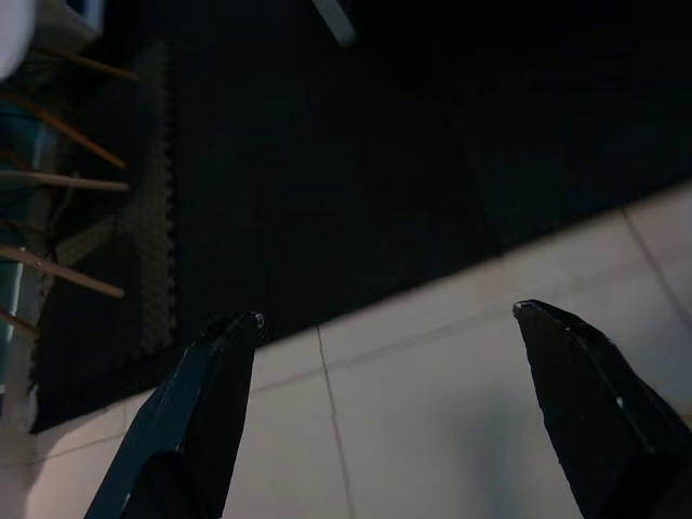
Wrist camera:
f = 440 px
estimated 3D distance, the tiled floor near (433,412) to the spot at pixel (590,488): 75.3 cm.
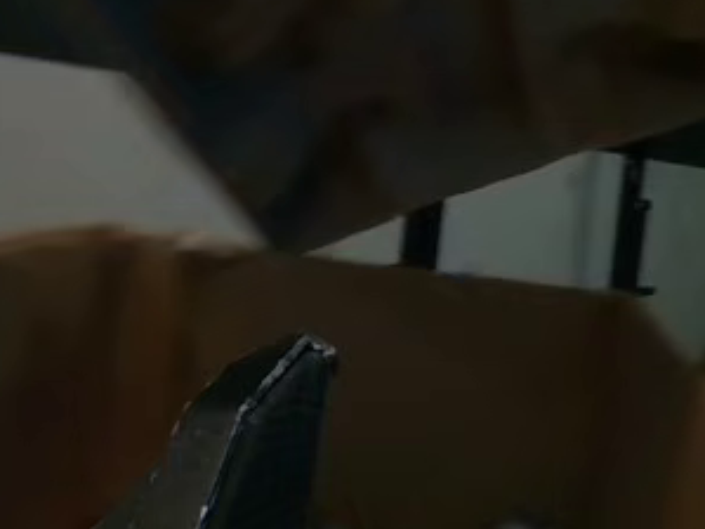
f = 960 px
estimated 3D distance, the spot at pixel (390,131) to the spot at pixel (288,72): 5.6 cm.
